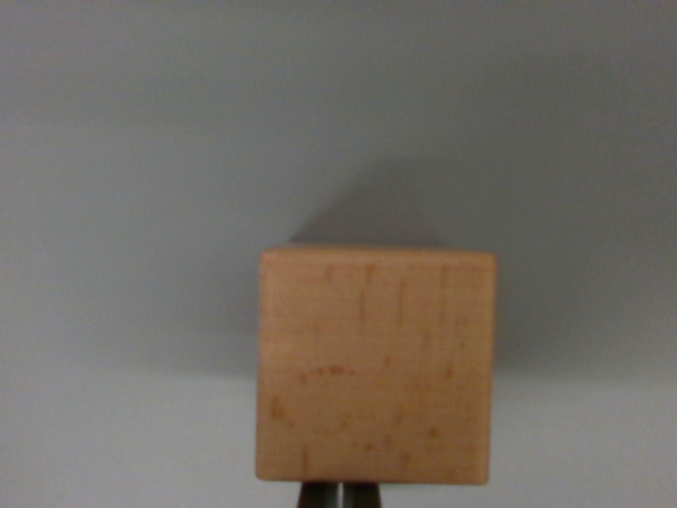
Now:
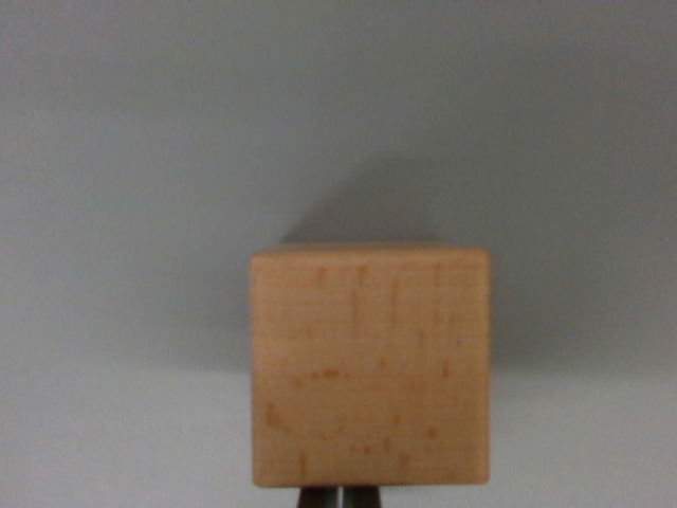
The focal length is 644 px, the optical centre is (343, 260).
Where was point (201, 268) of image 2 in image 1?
[206, 35]
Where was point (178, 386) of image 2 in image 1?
[184, 159]
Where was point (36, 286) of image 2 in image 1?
[41, 52]
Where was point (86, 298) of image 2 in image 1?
[90, 66]
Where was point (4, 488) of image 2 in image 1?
[8, 262]
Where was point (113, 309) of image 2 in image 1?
[118, 77]
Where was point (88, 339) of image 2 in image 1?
[93, 108]
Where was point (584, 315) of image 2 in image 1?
[596, 86]
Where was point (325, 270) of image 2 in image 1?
moved
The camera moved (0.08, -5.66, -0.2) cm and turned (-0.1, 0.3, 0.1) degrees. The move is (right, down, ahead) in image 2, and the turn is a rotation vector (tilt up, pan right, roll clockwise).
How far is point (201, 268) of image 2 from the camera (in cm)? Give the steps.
Match in image 1: (206, 35)
Lens distortion: small
Without the rotation = (206, 35) rotated by (0.1, -0.3, -0.1) degrees = (202, 34)
Disparity in y = 34 − 268 = -234 px
Pixels from centre = 34 − 260 = -226 px
Depth = (focal length × move down − pixels from centre × move ahead) ÷ disparity = (644 × (-5.66) − (-226) × (-0.2)) ÷ (-234) = (-3645.04 − 45.2) ÷ (-234) = -3690.24 ÷ (-234) = 15.8 cm
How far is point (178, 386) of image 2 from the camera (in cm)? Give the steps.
Match in image 1: (184, 159)
Lens distortion: small
Without the rotation = (184, 159) rotated by (0.1, -0.3, -0.1) degrees = (180, 158)
Disparity in y = 158 − 386 = -228 px
Pixels from centre = 158 − 260 = -102 px
Depth = (focal length × move down − pixels from centre × move ahead) ÷ disparity = (644 × (-5.66) − (-102) × (-0.2)) ÷ (-228) = (-3645.04 − 20.4) ÷ (-228) = -3665.44 ÷ (-228) = 16.1 cm
